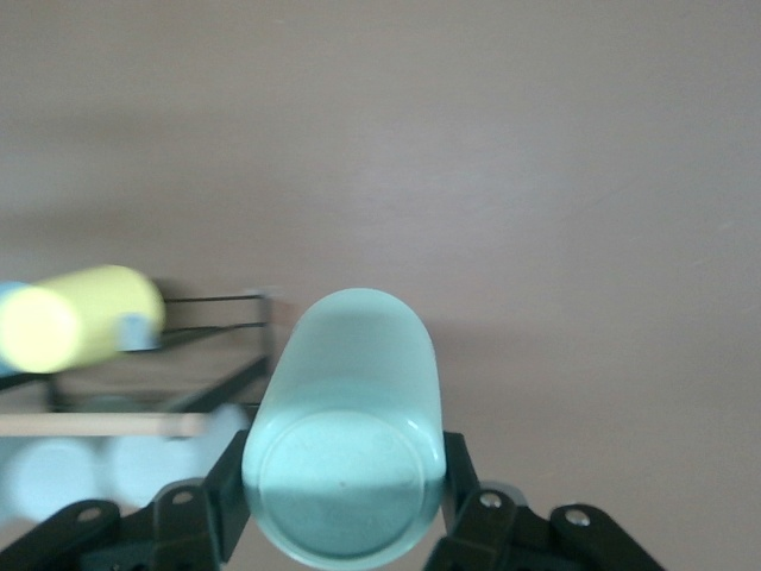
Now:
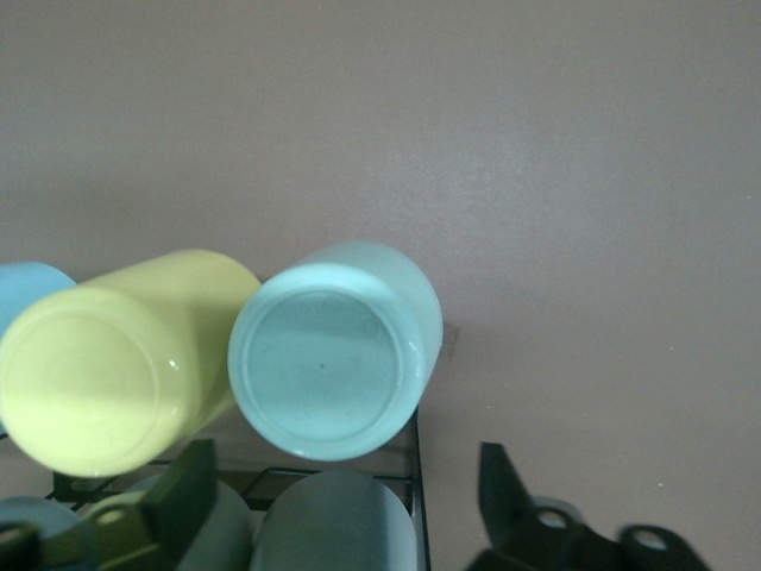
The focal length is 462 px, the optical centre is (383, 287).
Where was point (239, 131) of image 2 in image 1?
[147, 190]
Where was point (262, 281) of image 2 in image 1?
[171, 284]
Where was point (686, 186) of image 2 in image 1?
[436, 199]
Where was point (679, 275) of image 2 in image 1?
[437, 258]
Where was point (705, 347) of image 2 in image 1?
[460, 305]
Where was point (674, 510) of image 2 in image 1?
[451, 415]
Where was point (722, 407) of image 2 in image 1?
[475, 344]
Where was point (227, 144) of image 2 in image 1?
[141, 199]
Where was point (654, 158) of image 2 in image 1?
[413, 182]
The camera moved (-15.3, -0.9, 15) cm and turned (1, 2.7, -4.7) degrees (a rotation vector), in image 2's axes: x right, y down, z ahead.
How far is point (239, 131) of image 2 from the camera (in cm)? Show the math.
Same point in image 1: (147, 190)
Lens distortion: small
With the camera's turn undone = (147, 190) rotated by (-1, -2.7, 4.7) degrees = (129, 176)
Parallax in x = 129 - 239 = -110 px
Pixels from centre = 129 - 383 = -254 px
Depth = (focal length × move right - pixels from centre × move ahead) / parallax = (462 × (-15.3) - (-254) × 15) / (-110) = (-7068.6 - (-3810)) / (-110) = -3258.6 / (-110) = 29.6 cm
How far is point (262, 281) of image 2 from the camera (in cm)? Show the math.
Same point in image 1: (171, 284)
Lens distortion: small
With the camera's turn undone = (171, 284) rotated by (-1, -2.7, 4.7) degrees = (145, 273)
Parallax in x = 145 - 262 = -117 px
Pixels from centre = 145 - 383 = -238 px
Depth = (focal length × move right - pixels from centre × move ahead) / parallax = (462 × (-15.3) - (-238) × 15) / (-117) = (-7068.6 - (-3570)) / (-117) = -3498.6 / (-117) = 29.9 cm
